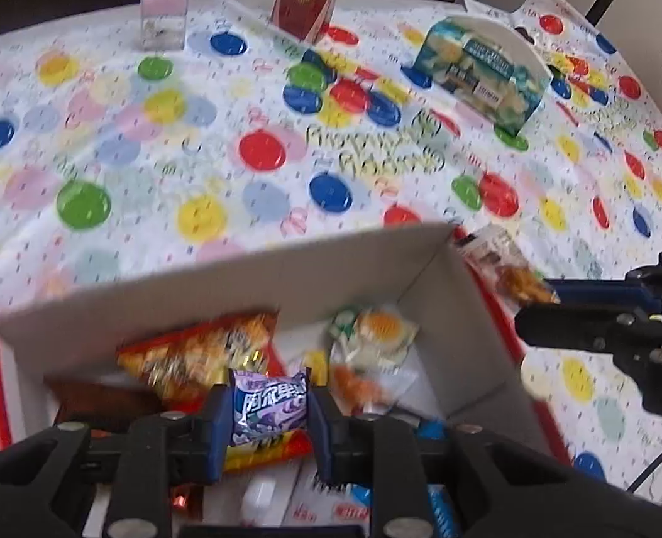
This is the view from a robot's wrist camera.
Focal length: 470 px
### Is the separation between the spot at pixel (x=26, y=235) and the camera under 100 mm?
no

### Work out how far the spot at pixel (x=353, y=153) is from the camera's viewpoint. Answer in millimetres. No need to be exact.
I'd say 451 mm.

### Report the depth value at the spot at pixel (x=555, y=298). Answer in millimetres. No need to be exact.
181 mm.

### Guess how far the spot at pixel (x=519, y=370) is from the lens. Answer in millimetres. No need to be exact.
Close to 259 mm.

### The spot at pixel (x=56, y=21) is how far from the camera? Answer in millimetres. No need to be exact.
450 mm or so.

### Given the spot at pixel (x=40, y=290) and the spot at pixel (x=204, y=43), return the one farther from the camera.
I'd go with the spot at pixel (x=204, y=43).

